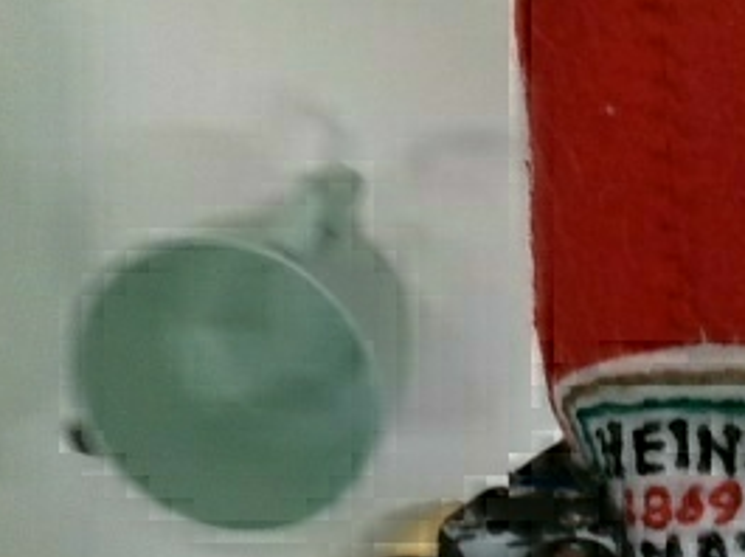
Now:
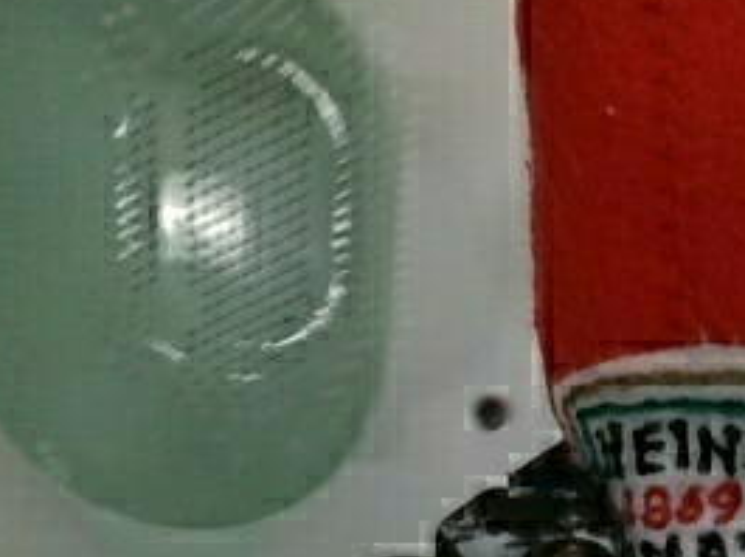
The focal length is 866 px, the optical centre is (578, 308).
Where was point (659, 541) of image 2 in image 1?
moved
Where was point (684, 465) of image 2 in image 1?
moved
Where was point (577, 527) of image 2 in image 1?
on the gripper
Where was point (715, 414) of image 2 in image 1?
moved
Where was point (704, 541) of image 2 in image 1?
moved
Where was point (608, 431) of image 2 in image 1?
moved
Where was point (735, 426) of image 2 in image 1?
moved
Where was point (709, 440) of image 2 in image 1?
moved
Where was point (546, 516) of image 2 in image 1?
on the gripper
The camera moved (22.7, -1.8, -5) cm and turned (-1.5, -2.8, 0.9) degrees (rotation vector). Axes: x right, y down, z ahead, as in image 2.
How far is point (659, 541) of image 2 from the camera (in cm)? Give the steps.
Same point in image 1: it moved, so can't triangulate
Depth ≈ 12.5 cm
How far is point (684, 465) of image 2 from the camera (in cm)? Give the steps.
Same point in image 1: it moved, so can't triangulate
Depth ≈ 12.5 cm
